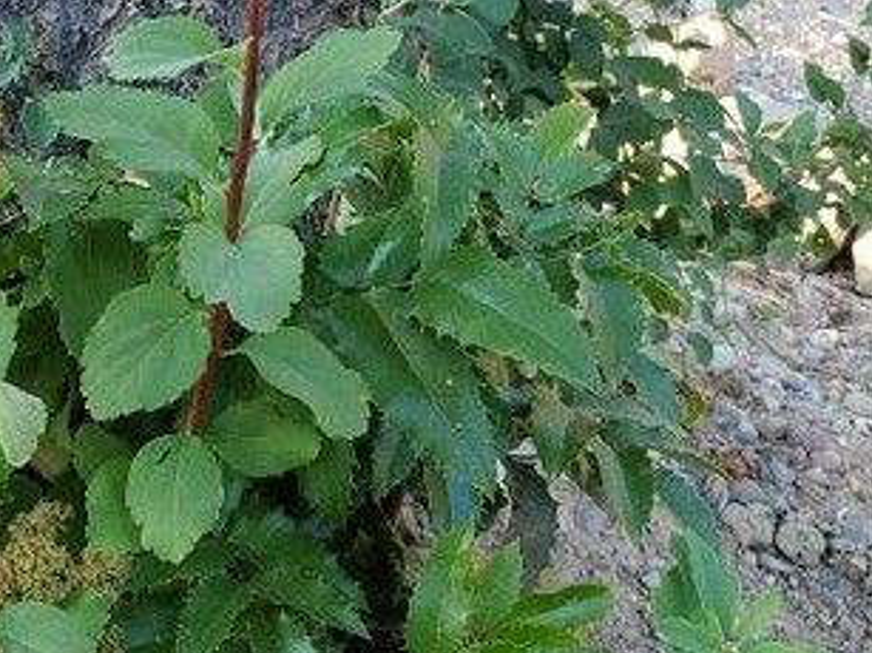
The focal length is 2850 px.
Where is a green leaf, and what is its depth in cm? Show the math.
Pixel: (418, 384)
Edge pixels: (347, 296), (492, 478)
Apparent span = √((492 − 347)² + (478 − 296)²) = 233 px
Physical span ≈ 10.1 cm
Distance = focal length × physical span ÷ apparent span = 2850 × 10.1 ÷ 233 = 123.5 cm
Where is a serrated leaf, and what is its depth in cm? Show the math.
Pixel: (504, 313)
Edge pixels: (427, 273), (595, 359)
Apparent span = √((595 − 427)² + (359 − 273)²) = 189 px
Physical span ≈ 8.0 cm
Distance = focal length × physical span ÷ apparent span = 2850 × 8.0 ÷ 189 = 120.6 cm
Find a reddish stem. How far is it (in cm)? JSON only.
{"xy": [251, 61], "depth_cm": 114.7}
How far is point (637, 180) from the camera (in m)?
1.774
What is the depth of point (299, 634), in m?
1.247
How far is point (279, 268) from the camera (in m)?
1.125
